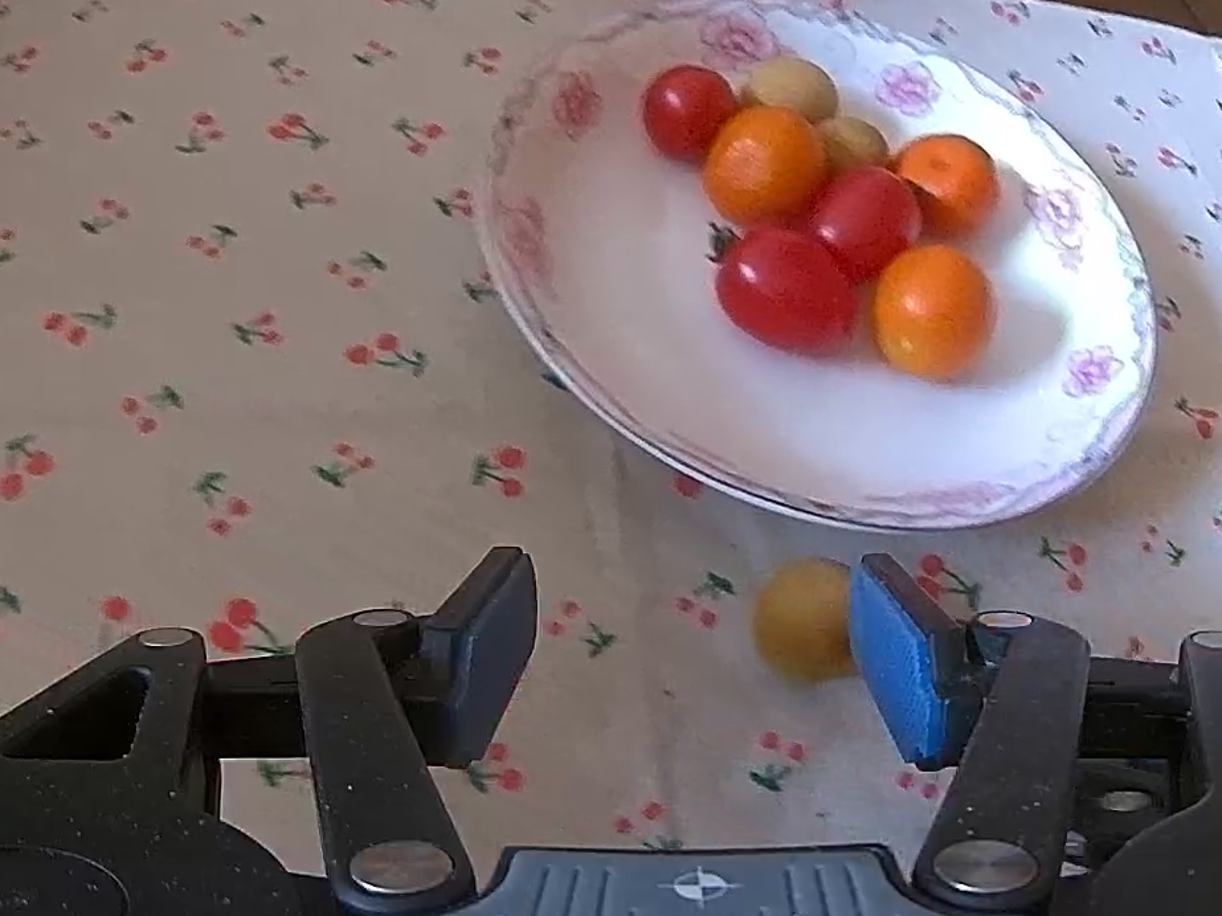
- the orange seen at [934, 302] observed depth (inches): 9.5
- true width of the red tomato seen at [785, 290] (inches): 1.4
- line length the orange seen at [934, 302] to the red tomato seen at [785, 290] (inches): 1.5
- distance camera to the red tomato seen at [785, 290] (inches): 9.5
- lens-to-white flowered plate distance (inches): 10.3
